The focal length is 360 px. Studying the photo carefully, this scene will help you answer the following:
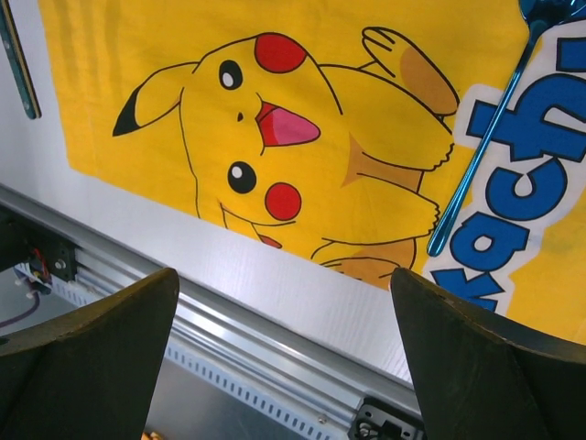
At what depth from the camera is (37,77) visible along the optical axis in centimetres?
36.2

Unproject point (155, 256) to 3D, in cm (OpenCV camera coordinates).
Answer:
(-15.6, 3.8, 40.6)

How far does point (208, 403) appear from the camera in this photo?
48.0cm

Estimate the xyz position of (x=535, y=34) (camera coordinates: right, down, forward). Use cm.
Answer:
(13.3, -10.3, 19.4)

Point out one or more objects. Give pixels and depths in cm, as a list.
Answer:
- shiny blue spoon (481,147): 22.5 cm

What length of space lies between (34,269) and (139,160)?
310mm

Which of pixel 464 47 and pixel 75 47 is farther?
pixel 75 47

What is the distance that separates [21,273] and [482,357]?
2.170 ft

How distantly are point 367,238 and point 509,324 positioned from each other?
19.8 cm

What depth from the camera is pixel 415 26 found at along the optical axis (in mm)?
215

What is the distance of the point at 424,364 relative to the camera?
114mm

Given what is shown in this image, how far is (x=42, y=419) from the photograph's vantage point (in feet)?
0.22

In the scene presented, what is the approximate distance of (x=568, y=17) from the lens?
0.612 ft

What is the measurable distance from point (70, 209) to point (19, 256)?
0.13m

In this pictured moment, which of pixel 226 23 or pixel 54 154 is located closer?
pixel 226 23

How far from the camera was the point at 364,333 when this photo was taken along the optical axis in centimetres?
32.8

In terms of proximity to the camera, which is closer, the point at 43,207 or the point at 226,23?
the point at 226,23

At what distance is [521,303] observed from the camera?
0.26 meters
